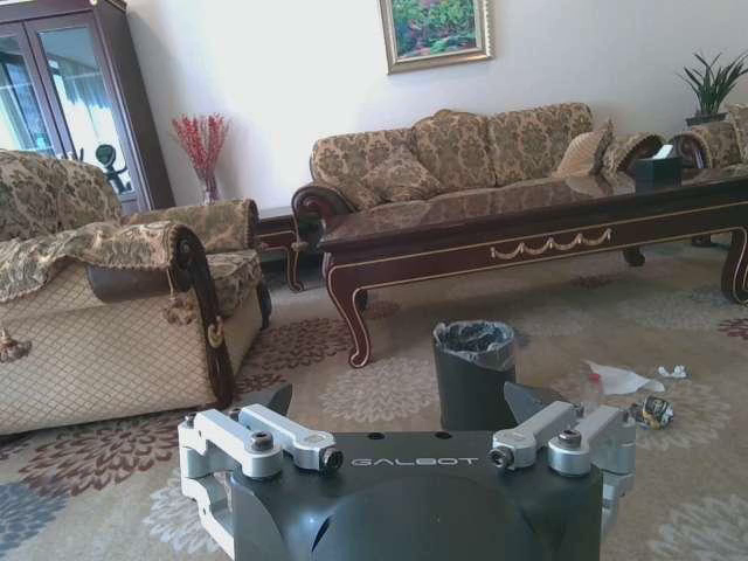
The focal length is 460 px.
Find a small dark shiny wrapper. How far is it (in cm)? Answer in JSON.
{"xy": [650, 409], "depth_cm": 118.9}
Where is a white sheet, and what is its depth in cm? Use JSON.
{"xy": [618, 380], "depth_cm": 138.3}
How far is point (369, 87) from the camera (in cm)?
346.6
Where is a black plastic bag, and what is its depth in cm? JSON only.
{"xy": [473, 338], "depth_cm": 134.0}
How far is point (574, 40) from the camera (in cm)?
345.1
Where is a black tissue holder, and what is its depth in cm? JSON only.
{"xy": [658, 168], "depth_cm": 183.1}
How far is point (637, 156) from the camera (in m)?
2.714
